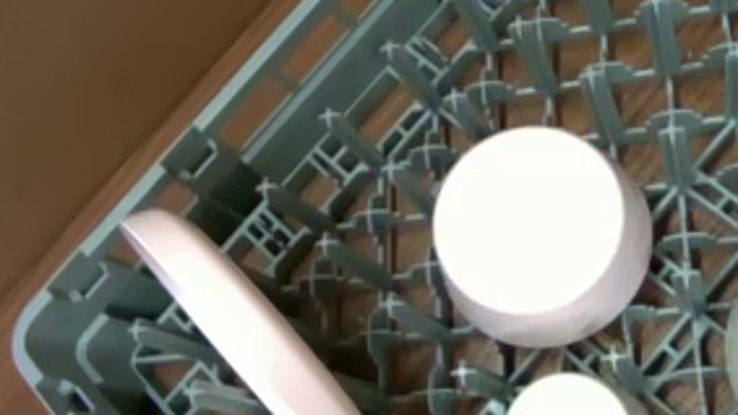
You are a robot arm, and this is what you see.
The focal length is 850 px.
Any idea how far the surface at x=329, y=277 is from the surface at x=501, y=178?
[A] 5.9 inches
[B] 16.5 inches
[C] 9.8 inches
[D] 27.7 inches

A

Tell me the distance from the viewpoint to the surface at x=256, y=3.
[A] 25.2 inches
[B] 12.3 inches

A

Please tell me the depth of the surface at x=530, y=225 as seen from the camera.
[A] 53.6 inches
[B] 16.3 inches
[C] 29.5 inches
[D] 97.2 inches

B

Is the surface at x=689, y=217 further back in the scene than the surface at x=329, y=277?
[A] No
[B] Yes

A

is the surface at x=56, y=11 closer than 10 inches to the camera
[A] Yes
[B] No

B

